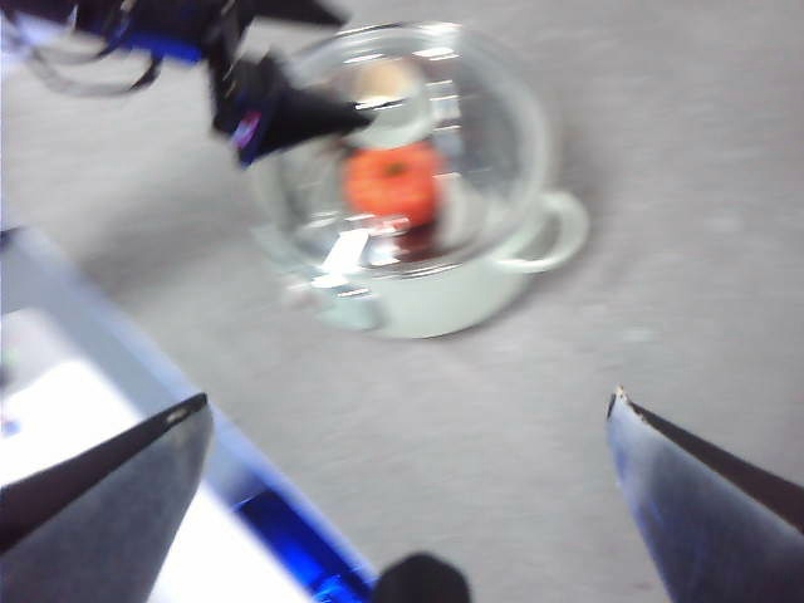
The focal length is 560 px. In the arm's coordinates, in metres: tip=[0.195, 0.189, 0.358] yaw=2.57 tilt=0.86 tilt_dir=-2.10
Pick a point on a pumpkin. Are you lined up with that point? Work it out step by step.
Pumpkin: at (392, 185)
Going straight down, the gripper lands at: (430, 542)
Offset right in the picture ≈ -0.028 m
Offset up in the picture ≈ 0.256 m
Picture right, in the arm's axes = (cos(yaw), sin(yaw)) = (cos(2.57), sin(2.57)) = (-0.841, 0.541)
Picture up, in the arm's axes = (-sin(yaw), cos(yaw)) = (-0.541, -0.841)
Move = offset right * picture right + offset up * picture up = -0.028 * (-0.841, 0.541) + 0.256 * (-0.541, -0.841) = (-0.115, -0.230) m
New position = tip + move = (0.195, 0.189) + (-0.115, -0.230) = (0.080, -0.041) m
Length of the move = sqrt((-0.115)^2 + (-0.230)^2) = 0.257 m
Lined up (within 0.02 m)? 0.257 >= 0.02, so no
